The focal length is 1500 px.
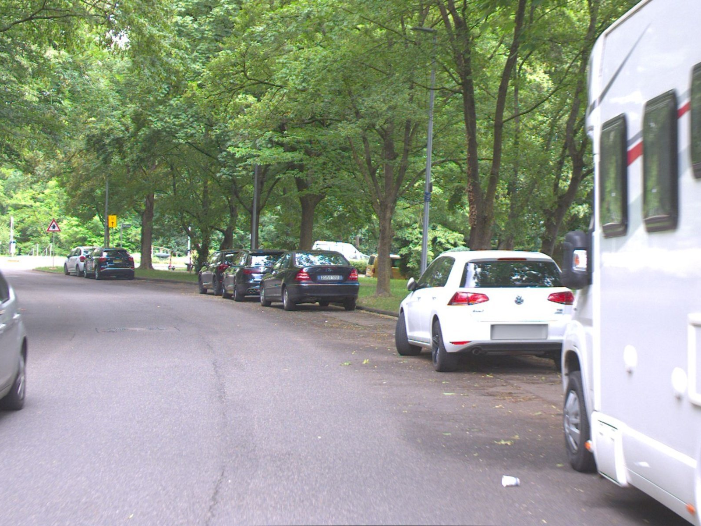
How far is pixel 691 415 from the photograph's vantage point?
22.1 feet

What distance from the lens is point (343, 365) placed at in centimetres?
1911

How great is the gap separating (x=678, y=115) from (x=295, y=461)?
4.60 meters

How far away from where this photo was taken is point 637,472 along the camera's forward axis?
7873mm

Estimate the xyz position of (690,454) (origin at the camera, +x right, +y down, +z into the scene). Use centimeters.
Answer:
(154, 86, 679)

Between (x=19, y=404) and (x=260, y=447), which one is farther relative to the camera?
(x=19, y=404)

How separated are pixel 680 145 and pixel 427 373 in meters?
11.0

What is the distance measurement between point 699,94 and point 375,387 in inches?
391

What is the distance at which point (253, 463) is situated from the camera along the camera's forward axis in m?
10.4

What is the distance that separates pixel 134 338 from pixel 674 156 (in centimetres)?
1843

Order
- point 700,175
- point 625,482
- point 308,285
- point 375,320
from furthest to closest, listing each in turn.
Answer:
point 308,285 > point 375,320 > point 625,482 > point 700,175

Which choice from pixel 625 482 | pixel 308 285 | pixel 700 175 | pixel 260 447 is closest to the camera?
pixel 700 175

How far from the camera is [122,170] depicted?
247 feet

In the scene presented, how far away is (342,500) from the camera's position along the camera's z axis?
896 centimetres

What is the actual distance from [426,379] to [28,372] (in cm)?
533

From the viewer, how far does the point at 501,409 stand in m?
14.1

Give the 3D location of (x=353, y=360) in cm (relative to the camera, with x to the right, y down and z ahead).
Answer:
(4, 128, 1990)

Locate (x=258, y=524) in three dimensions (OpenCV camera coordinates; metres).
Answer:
(-0.50, 1.41, 8.15)

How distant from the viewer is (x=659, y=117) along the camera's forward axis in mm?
7248

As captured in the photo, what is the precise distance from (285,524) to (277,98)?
109 ft

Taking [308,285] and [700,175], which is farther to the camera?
[308,285]

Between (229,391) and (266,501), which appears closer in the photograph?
(266,501)

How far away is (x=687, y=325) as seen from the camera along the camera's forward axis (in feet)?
22.1
